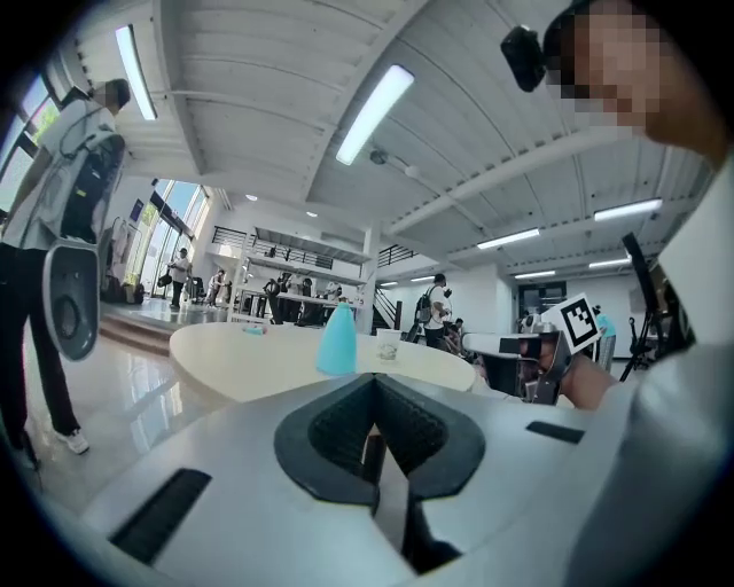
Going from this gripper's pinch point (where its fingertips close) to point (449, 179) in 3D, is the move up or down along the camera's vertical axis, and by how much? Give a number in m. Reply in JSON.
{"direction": "up", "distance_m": 1.699}

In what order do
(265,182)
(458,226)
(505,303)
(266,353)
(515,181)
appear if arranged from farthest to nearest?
(505,303), (458,226), (265,182), (515,181), (266,353)

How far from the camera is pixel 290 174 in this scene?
90.48 inches

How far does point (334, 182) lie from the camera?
2.505m

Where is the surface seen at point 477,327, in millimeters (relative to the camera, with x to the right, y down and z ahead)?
(3070, 990, 4505)

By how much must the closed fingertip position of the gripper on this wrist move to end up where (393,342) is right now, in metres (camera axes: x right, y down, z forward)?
(0.053, 0.079, 0.344)

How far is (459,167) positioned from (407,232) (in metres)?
2.016

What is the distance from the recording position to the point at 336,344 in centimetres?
32.5

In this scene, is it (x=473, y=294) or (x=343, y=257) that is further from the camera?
(x=473, y=294)

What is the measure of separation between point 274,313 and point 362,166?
2233mm

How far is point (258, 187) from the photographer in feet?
7.706

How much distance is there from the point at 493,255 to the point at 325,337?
5.201 metres

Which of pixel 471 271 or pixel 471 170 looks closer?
pixel 471 170

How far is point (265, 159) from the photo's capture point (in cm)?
195.0

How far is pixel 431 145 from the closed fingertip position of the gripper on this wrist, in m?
2.470

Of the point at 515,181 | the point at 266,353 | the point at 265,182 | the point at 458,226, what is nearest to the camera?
the point at 266,353

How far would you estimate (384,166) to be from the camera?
6.871 feet

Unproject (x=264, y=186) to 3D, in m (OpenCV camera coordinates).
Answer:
(-1.806, -1.810, 2.381)

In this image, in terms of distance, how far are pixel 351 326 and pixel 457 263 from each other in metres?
5.282

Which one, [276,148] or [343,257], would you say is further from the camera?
[343,257]

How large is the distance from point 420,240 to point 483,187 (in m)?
2.255

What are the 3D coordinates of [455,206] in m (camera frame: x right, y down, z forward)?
(1.467, -1.501, 2.655)

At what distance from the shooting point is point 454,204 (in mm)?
2549

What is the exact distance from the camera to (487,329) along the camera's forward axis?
14.095ft

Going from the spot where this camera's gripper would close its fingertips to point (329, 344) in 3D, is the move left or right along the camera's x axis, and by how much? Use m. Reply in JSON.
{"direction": "left", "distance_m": 0.089}

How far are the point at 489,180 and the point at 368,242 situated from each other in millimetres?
2284

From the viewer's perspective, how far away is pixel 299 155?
1925 millimetres
